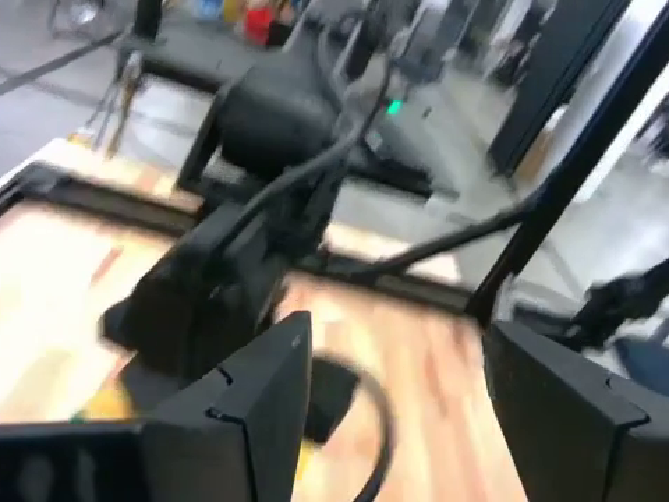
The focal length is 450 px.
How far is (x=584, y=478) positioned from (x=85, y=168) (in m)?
0.823

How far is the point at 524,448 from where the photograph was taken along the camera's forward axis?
84mm

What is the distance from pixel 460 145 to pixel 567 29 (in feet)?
4.628

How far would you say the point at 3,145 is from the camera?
2190 millimetres

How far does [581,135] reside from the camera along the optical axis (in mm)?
599

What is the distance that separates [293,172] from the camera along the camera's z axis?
9.74 inches

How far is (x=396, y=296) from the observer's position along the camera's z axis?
0.754 m

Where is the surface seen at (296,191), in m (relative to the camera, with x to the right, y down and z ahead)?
(-0.021, -0.033, 0.252)

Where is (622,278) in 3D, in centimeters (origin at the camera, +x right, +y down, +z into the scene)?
(51.5, 4.9, 77.1)

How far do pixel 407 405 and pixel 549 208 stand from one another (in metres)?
0.353

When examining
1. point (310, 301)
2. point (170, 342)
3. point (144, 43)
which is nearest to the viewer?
point (170, 342)

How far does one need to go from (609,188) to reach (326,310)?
5325 millimetres

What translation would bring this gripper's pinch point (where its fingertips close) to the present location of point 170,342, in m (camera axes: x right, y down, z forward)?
(-0.092, 0.022, 0.103)

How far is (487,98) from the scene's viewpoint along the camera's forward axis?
16.440ft

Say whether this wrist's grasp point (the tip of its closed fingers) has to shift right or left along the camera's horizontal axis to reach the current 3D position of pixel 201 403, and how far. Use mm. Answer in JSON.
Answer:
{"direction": "left", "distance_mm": 35}

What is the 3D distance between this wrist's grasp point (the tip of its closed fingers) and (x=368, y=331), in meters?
0.572

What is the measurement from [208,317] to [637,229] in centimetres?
500.1

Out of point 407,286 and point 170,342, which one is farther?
point 407,286

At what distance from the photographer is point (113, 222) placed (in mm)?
676

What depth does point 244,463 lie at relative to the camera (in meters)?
0.062

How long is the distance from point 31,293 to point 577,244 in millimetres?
3657

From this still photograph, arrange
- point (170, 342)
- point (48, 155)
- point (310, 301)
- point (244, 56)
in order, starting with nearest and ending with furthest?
point (170, 342)
point (310, 301)
point (48, 155)
point (244, 56)

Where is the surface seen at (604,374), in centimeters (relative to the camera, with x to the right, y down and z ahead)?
(4.5, 2.1, 7.2)

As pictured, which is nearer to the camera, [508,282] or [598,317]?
[508,282]

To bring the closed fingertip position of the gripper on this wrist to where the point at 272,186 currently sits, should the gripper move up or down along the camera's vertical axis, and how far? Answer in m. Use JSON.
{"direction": "up", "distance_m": 0.054}

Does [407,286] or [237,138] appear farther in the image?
[407,286]

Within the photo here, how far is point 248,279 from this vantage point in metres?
0.211
